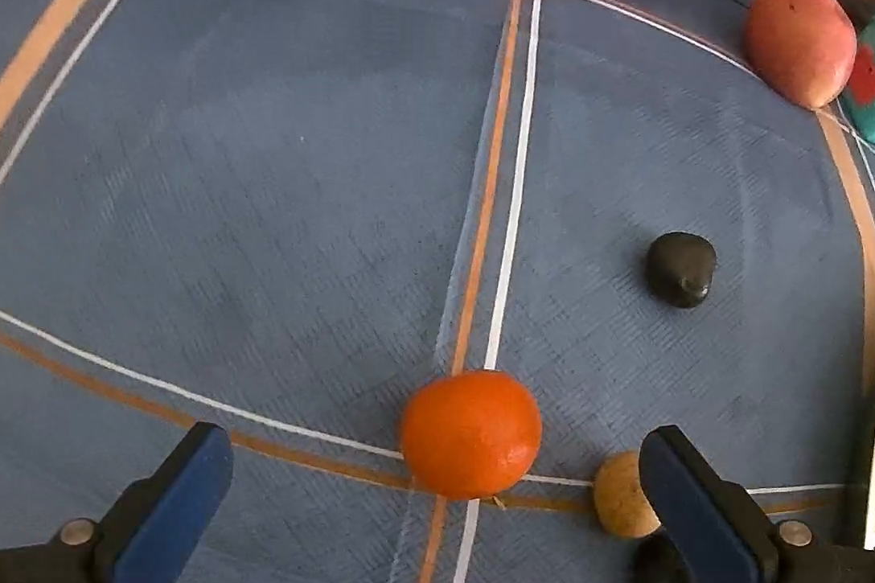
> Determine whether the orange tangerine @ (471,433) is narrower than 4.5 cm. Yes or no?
Yes
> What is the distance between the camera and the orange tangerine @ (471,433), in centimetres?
Approx. 10.8 cm
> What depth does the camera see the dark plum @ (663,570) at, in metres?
Approx. 0.117 m
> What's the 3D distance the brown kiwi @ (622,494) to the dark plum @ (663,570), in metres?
Approx. 0.031 m
